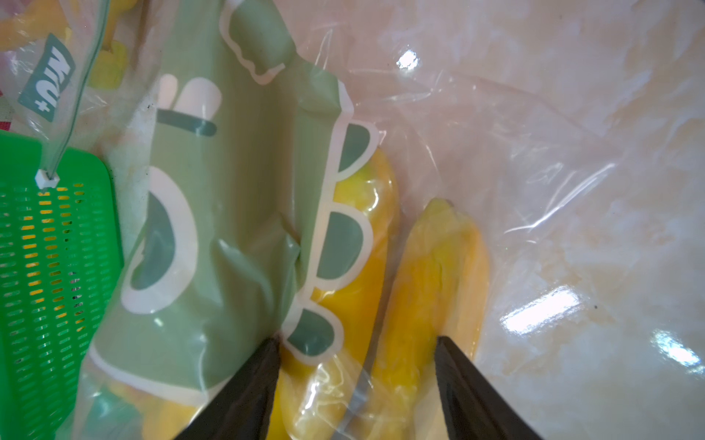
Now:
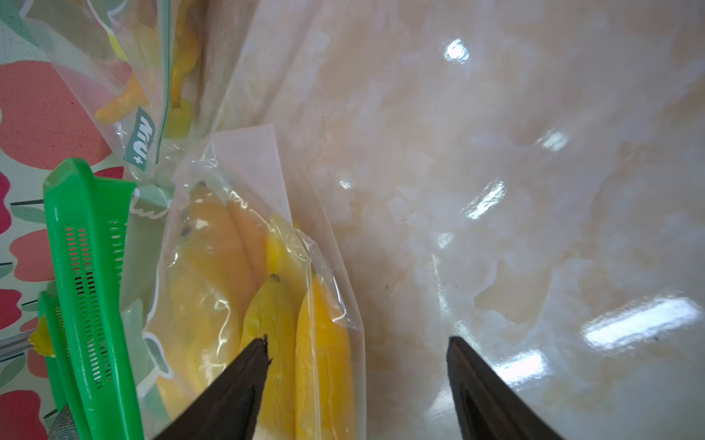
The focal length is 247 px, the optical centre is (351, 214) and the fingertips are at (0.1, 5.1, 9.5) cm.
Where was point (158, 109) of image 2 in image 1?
[84, 40]
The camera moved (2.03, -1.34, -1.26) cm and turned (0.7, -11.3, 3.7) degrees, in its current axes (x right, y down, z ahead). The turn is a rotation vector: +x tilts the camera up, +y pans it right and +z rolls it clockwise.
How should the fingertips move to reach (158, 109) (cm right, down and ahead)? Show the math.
Same point in image 1: (84, 40)
Lens distortion: small, but non-square pixels can throw off triangulation
Depth ~ 20.3 cm
Right of the camera ~ -16.0 cm
Down from the camera ~ -8.1 cm
Offset = (right, down, depth) - fingertips = (-16.0, -8.1, 20.3) - (0.1, 5.1, 9.5) = (-16.1, -13.2, 10.8) cm
Between the fingers? no
